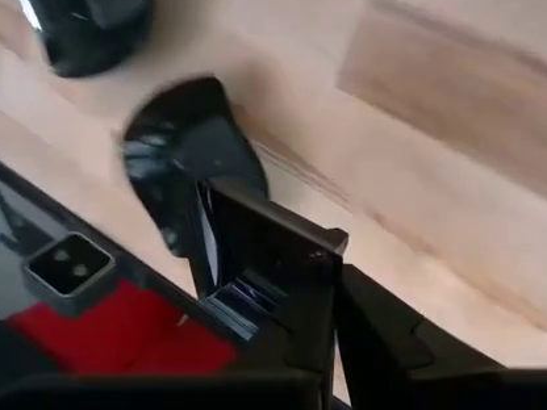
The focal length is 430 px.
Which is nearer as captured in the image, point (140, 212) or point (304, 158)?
point (304, 158)

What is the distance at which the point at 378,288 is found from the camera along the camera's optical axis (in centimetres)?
8.7

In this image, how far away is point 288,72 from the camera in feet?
0.612

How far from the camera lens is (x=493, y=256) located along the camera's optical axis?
177mm

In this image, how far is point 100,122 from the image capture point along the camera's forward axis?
26.5cm

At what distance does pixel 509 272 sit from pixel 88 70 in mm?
219

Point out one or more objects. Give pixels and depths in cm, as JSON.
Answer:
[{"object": "leaf-shaped plate", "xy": [182, 154], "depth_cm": 20.6}]

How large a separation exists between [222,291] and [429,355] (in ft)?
0.270

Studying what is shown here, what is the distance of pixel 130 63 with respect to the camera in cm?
23.1

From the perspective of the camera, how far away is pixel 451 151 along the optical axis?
0.544 ft

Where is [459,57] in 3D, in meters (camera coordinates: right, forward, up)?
(0.067, 0.149, 0.053)

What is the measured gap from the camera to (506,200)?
0.164 meters

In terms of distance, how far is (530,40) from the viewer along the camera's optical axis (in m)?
0.136

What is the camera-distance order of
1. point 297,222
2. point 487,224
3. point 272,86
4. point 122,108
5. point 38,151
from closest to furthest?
1. point 297,222
2. point 487,224
3. point 272,86
4. point 122,108
5. point 38,151

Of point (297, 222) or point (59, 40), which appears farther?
point (59, 40)

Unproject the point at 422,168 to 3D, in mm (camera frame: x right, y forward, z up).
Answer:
(63, 175, 15)

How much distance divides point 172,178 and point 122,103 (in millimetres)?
66

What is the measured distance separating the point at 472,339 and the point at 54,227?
0.971 feet
